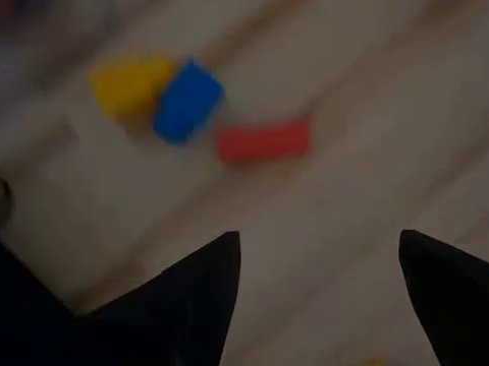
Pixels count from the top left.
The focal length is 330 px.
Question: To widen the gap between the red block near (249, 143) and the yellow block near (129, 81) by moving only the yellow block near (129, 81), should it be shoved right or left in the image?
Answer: Left

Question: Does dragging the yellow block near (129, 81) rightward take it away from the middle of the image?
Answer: No

